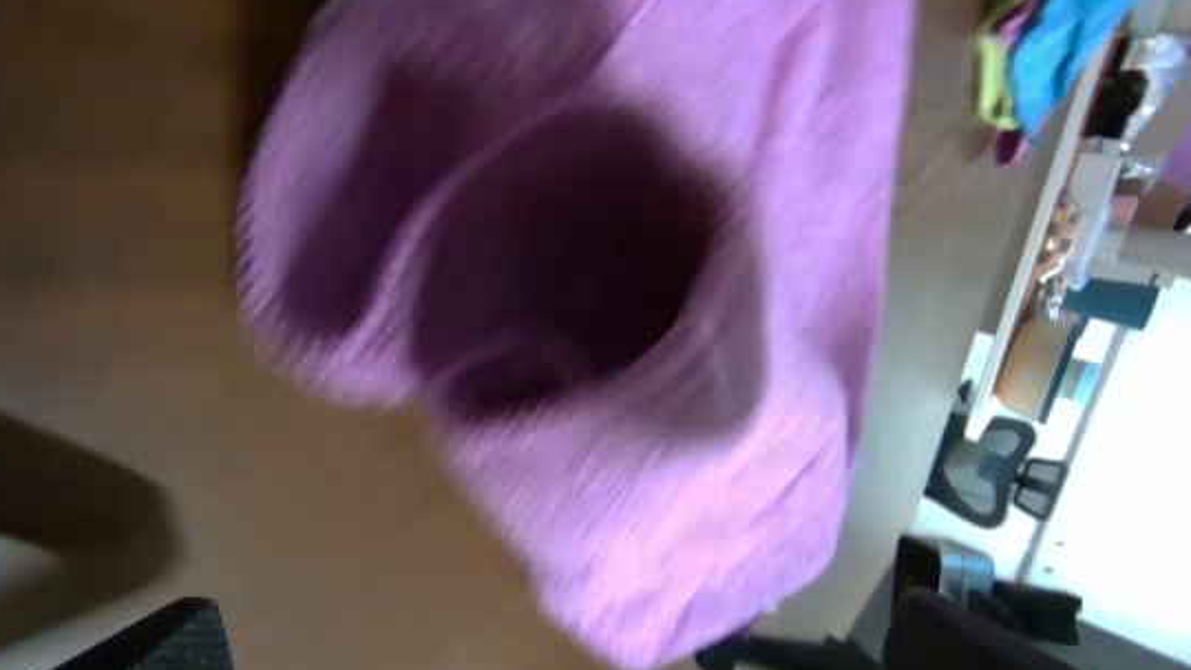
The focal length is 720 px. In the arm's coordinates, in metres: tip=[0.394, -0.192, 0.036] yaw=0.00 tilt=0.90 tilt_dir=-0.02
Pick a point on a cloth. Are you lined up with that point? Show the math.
Cloth: at (496, 116)
Spot straight below the gripper: (323, 494)
Offset right in the image ≈ 0.031 m
Offset up in the image ≈ 0.059 m
Image right, in the arm's axes = (cos(yaw), sin(yaw)) = (cos(0.00), sin(0.00)) = (1.000, 0.000)
Image up, in the arm's axes = (-sin(yaw), cos(yaw)) = (0.000, 1.000)
Move = offset right * image right + offset up * image up = 0.031 * (1.000, 0.000) + 0.059 * (0.000, 1.000) = (0.031, 0.059) m
Goal = tip + move = (0.394, -0.192) + (0.031, 0.059) = (0.425, -0.133) m
Length of the move = sqrt(0.031^2 + 0.059^2) = 0.067 m
Lined up (within 0.02 m)? 0.067 >= 0.02, so no
